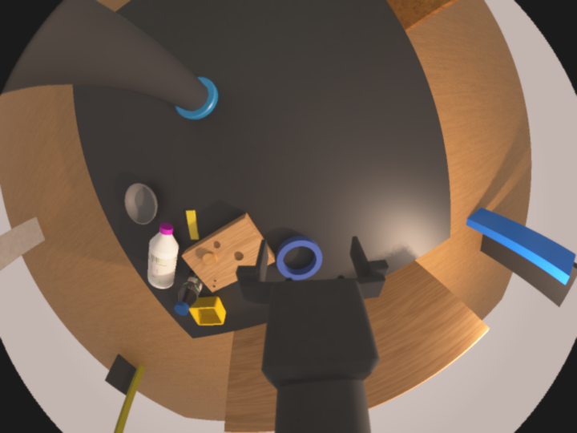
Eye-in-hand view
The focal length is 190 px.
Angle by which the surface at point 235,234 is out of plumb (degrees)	90
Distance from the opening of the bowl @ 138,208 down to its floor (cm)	2.2
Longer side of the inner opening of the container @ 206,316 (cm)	7.0
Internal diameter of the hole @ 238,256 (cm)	2.3
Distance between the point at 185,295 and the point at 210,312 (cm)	16.8
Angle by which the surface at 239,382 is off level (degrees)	90
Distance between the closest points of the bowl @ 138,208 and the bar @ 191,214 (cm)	6.8
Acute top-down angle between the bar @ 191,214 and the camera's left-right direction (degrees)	90
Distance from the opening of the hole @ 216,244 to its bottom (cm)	0.7
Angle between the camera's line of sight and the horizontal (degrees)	71
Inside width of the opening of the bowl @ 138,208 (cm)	8.9
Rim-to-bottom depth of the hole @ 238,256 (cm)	1.0
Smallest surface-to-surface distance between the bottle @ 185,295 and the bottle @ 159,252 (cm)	3.1
